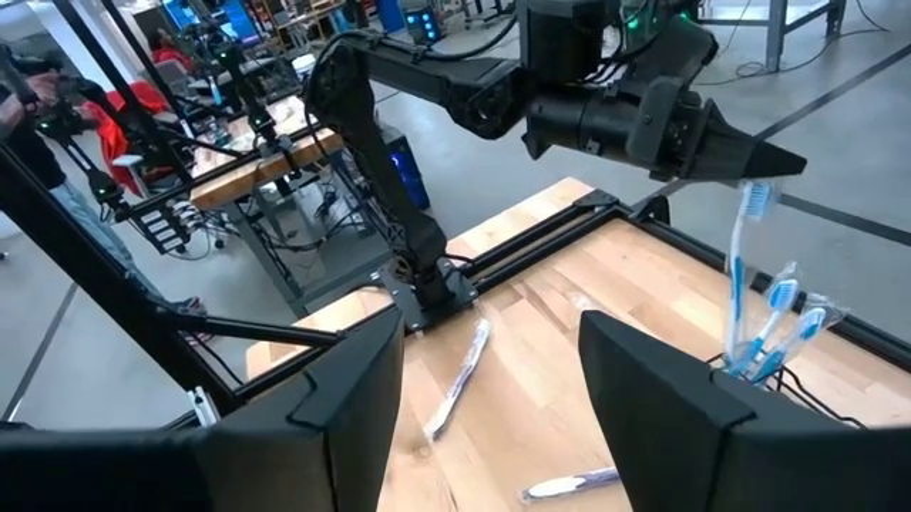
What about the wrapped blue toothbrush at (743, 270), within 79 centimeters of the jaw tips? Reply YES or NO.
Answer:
YES
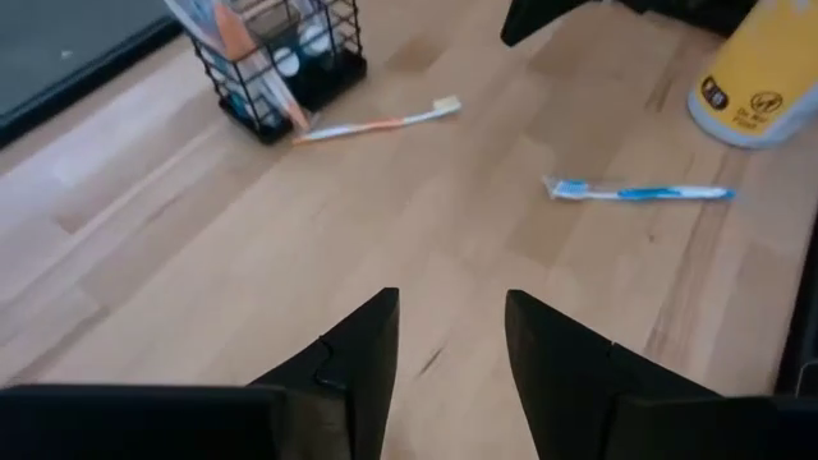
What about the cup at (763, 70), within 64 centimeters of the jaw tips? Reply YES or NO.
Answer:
YES
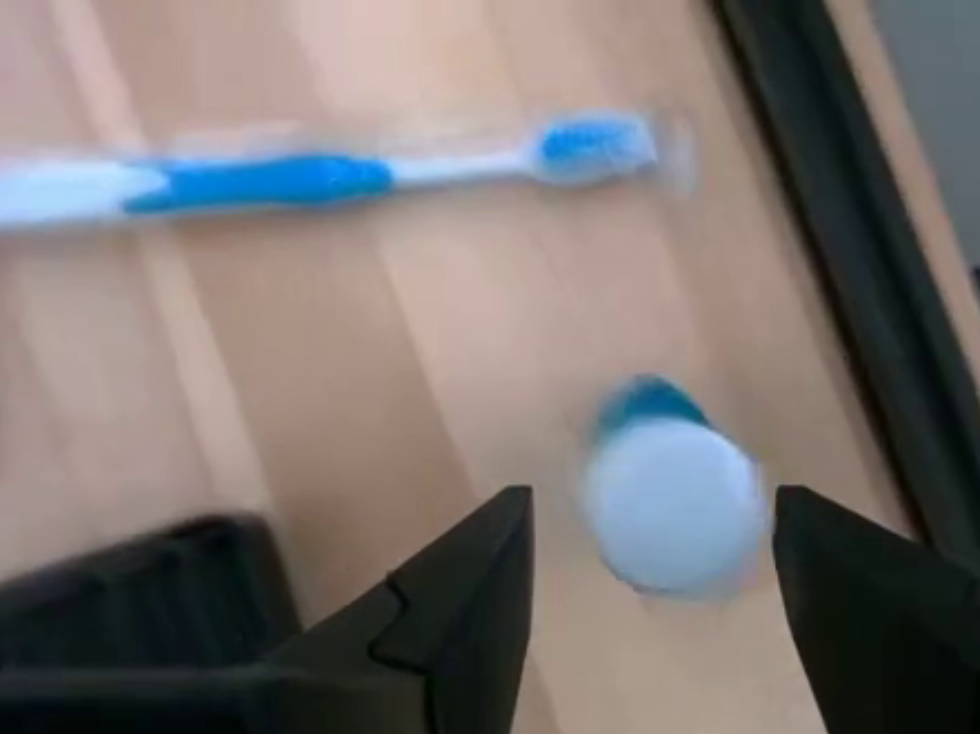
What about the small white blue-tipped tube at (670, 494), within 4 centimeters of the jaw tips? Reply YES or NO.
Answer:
YES
